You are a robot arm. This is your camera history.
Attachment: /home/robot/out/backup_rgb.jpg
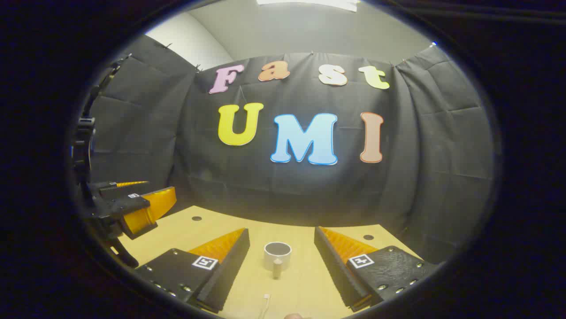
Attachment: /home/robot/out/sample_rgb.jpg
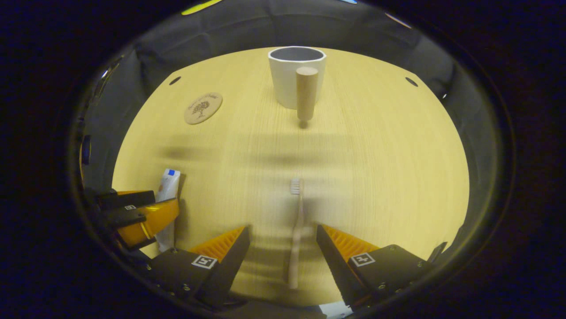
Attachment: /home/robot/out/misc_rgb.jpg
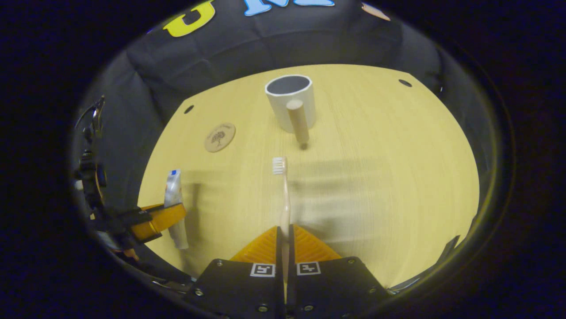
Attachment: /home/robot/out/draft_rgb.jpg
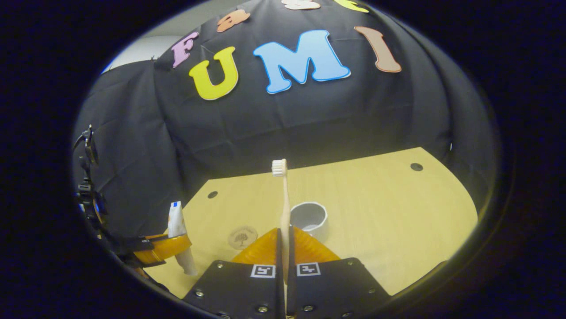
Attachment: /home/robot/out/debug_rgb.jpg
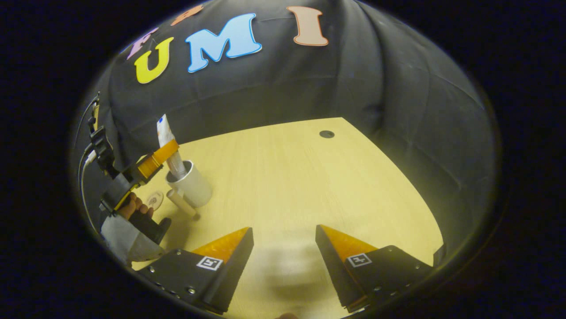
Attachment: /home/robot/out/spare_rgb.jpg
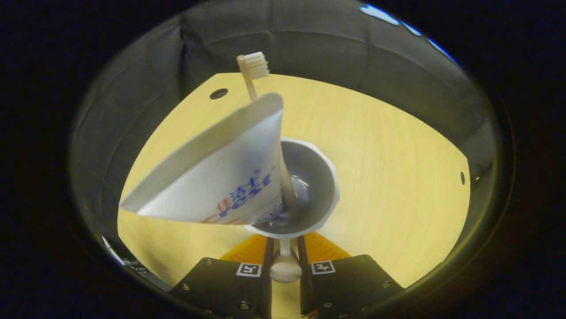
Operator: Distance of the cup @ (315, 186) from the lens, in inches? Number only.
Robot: 5.0
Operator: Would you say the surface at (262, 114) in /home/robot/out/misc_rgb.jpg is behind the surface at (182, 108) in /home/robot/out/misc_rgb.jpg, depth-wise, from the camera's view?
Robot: no
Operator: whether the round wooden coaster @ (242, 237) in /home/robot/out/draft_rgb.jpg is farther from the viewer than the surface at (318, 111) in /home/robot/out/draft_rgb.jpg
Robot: no
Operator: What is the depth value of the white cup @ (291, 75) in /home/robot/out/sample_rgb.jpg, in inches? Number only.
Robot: 5.7
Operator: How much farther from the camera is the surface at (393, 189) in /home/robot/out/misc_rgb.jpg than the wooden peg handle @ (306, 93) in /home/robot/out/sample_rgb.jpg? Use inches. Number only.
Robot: 1.7
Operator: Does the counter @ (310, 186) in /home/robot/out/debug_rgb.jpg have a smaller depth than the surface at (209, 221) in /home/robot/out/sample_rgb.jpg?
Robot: no
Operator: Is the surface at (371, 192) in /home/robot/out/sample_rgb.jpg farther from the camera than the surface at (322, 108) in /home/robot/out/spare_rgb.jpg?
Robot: no
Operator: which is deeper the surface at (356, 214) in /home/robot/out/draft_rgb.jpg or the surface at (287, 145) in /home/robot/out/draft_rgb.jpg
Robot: surface at (287, 145) in /home/robot/out/draft_rgb.jpg
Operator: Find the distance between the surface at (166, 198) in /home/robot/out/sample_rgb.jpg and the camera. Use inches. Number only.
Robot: 5.7
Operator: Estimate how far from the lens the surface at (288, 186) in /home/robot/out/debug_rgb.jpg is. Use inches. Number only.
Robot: 12.6
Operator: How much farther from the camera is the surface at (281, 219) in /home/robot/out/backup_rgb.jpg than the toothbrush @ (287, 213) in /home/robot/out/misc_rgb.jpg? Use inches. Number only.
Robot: 22.7
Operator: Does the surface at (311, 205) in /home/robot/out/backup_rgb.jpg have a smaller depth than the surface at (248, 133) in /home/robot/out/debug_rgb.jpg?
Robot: no
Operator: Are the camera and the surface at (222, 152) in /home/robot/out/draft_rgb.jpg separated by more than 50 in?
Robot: no
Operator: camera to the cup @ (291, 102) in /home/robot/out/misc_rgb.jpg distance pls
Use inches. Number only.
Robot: 6.7
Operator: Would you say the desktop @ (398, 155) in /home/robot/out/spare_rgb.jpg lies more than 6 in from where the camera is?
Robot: yes
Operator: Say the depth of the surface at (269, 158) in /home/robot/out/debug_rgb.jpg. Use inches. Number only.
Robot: 16.0
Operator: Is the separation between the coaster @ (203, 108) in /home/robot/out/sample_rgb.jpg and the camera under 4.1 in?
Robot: no
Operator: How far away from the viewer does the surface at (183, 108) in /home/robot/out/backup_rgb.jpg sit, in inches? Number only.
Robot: 34.4
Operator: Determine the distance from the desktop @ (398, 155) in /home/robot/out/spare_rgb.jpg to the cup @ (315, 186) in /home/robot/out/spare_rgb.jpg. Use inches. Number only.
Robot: 9.0
